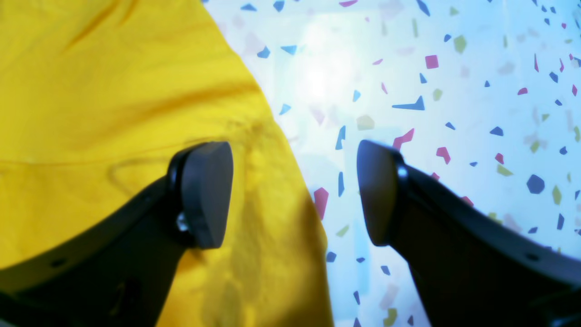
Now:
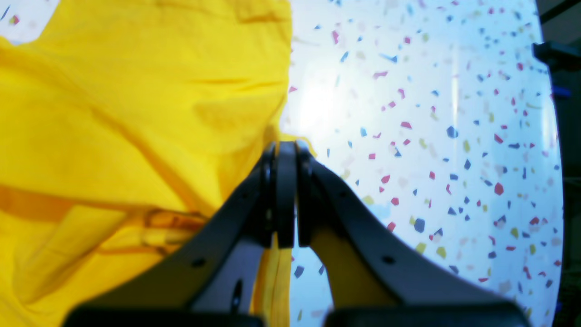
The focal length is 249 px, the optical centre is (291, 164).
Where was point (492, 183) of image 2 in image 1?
out of view
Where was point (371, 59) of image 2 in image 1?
[386, 105]
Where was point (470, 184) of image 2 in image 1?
[568, 233]
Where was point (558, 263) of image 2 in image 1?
out of view
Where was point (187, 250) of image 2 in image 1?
on the gripper
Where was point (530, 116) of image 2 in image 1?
out of view
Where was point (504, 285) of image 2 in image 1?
out of view
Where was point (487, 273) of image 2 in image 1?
out of view
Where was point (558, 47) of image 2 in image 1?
out of view
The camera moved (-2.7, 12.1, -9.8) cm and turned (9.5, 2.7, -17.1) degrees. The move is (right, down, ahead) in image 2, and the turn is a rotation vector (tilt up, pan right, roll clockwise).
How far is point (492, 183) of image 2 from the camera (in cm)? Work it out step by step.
In image 1: out of view, so can't triangulate
Estimated depth ~ 29.0 cm
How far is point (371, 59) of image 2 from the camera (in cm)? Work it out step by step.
In image 1: (386, 105)
Lens distortion: small
With the camera's turn undone = (386, 105) rotated by (-9.5, -2.7, 17.1) degrees = (378, 175)
Parallax in y = 175 - 59 = 116 px
Pixels from centre = 175 - 164 = 11 px
Depth = (focal length * move down - pixels from centre * move ahead) / parallax = (249 * 12.1 - 11 * (-9.8)) / 116 = (3012.9 - (-107.8)) / 116 = 3120.7 / 116 = 26.9 cm
